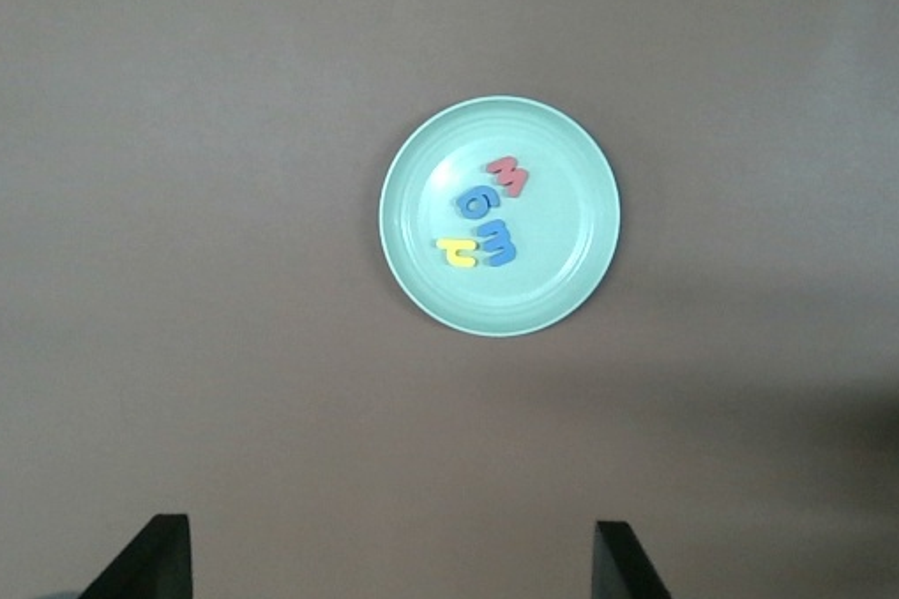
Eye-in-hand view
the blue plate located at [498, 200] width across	199mm
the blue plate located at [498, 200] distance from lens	588mm
